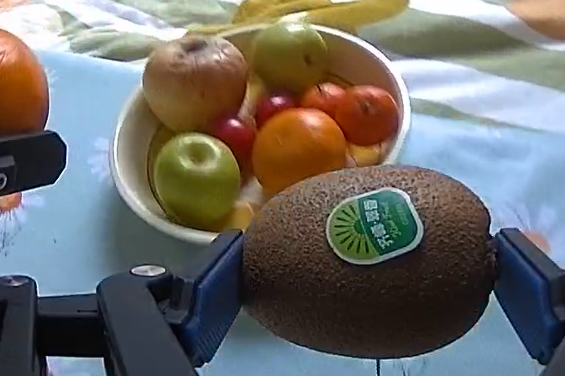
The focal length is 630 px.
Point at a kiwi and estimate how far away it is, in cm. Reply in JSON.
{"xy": [406, 305], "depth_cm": 11.9}
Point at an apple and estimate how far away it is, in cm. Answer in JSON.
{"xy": [196, 176], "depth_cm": 35.5}
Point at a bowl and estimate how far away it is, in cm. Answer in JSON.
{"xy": [355, 59], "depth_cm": 45.7}
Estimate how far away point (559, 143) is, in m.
0.421
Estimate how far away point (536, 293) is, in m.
0.103
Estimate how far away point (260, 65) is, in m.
0.442
